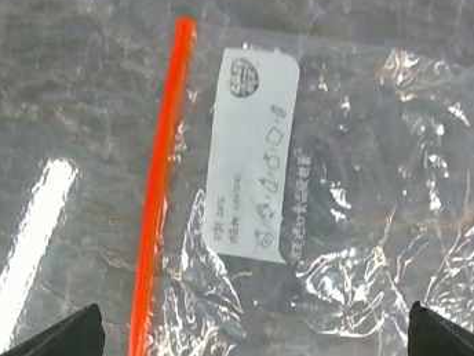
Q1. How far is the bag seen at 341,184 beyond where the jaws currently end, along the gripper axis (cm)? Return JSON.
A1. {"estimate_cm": 18.9}

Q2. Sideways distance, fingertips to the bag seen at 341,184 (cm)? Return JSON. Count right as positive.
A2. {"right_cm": 5.8}

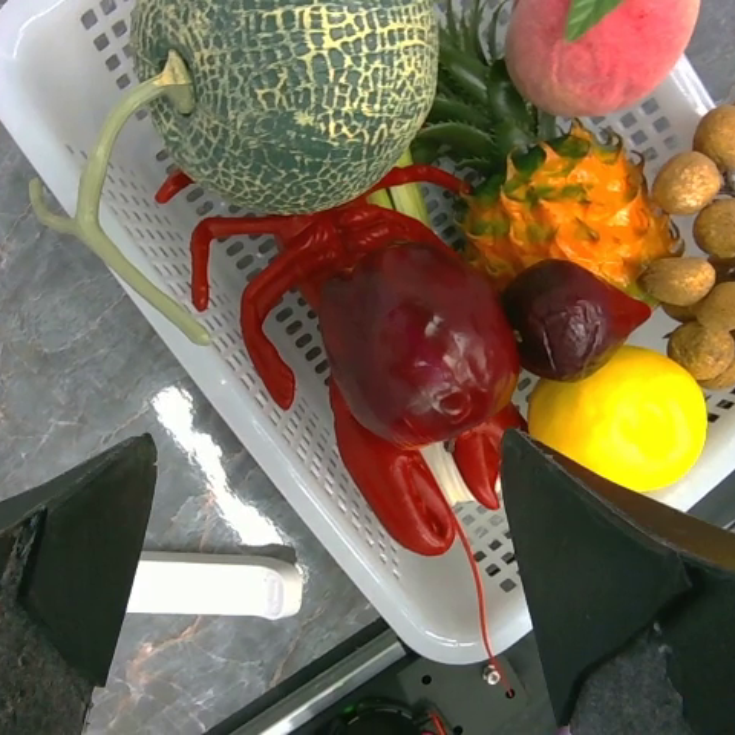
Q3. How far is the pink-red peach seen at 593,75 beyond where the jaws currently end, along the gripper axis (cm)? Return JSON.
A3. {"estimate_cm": 15.6}

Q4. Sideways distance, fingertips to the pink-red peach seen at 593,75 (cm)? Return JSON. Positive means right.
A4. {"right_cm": 10.4}

